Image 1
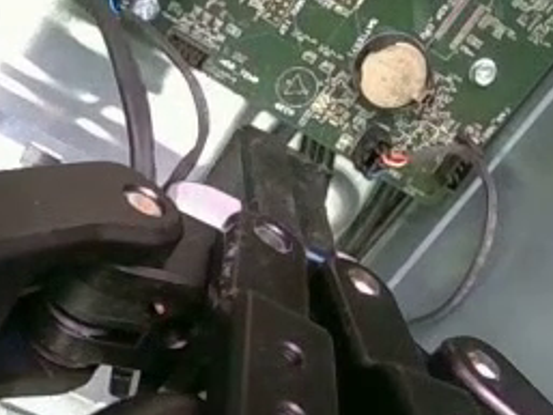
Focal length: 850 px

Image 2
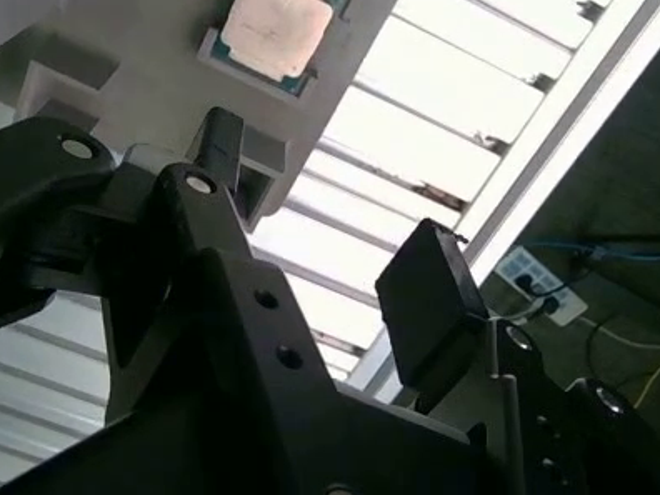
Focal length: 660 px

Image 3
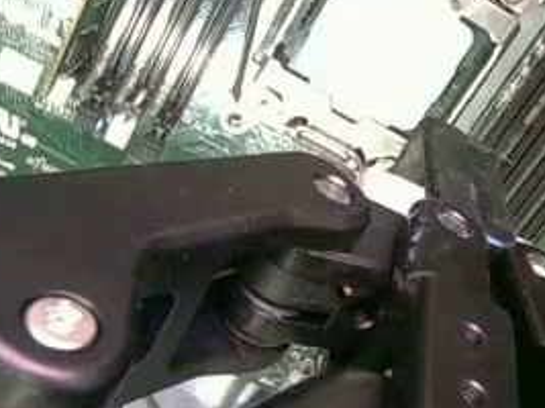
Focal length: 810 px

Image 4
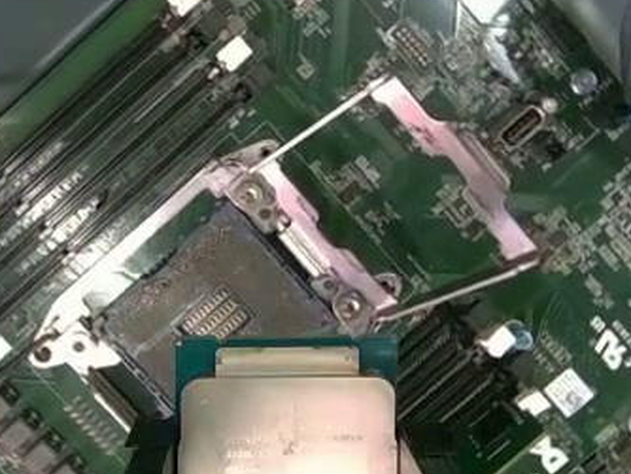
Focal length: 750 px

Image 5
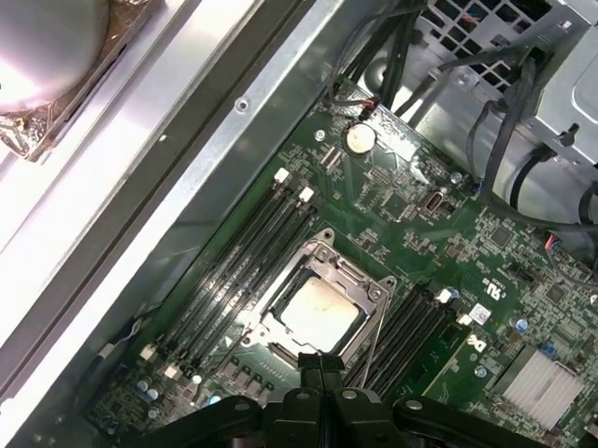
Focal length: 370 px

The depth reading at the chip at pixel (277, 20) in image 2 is 30 cm.
